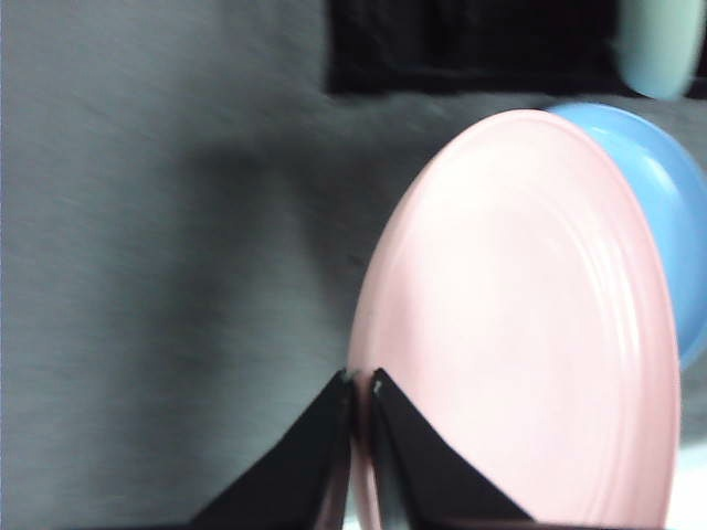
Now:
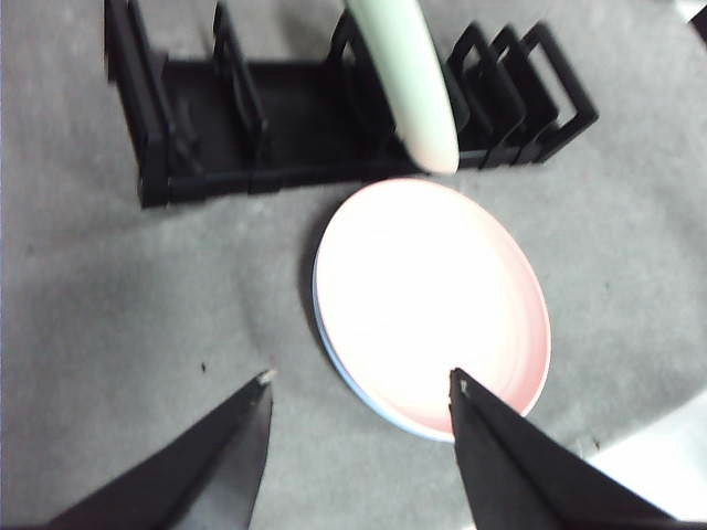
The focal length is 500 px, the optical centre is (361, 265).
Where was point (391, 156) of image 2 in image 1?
[596, 70]
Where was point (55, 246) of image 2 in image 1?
[243, 120]
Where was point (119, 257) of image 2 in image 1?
[297, 140]
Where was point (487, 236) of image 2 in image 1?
[682, 181]
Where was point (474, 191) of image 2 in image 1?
[677, 125]
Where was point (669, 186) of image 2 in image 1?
out of view
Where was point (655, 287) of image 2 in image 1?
out of view
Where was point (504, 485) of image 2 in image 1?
on the gripper
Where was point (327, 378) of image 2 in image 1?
hidden
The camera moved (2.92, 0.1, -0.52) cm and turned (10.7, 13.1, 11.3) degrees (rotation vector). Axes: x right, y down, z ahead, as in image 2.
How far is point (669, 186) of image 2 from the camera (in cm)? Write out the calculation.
Match in image 1: out of view, so can't triangulate
Depth by eye: about 62.0 cm
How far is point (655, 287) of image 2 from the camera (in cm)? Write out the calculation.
Match in image 1: out of view, so can't triangulate
Depth by eye: about 52.9 cm
